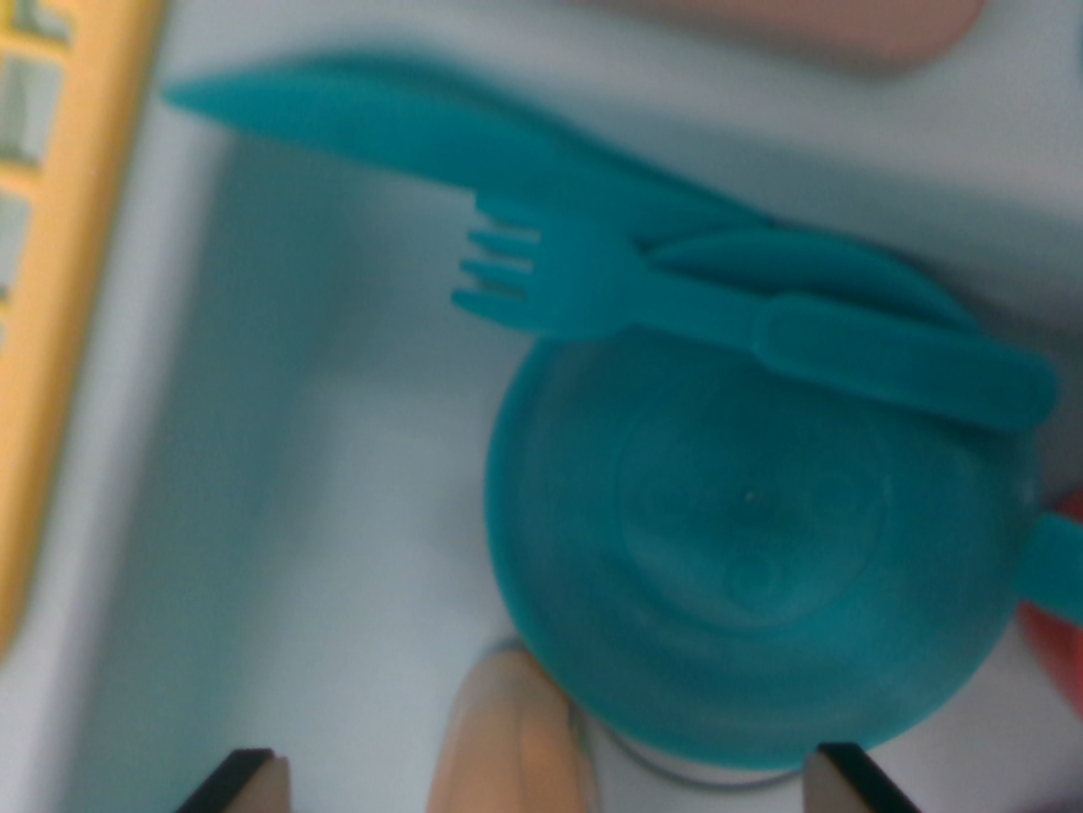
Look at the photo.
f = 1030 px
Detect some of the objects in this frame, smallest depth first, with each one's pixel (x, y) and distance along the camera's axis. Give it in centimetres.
- orange plastic object: [70, 193]; 13.2 cm
- teal plastic knife: [439, 124]; 14.8 cm
- orange plastic object: [513, 741]; 16.8 cm
- teal plastic fork: [552, 275]; 18.6 cm
- teal toy pan: [723, 559]; 19.9 cm

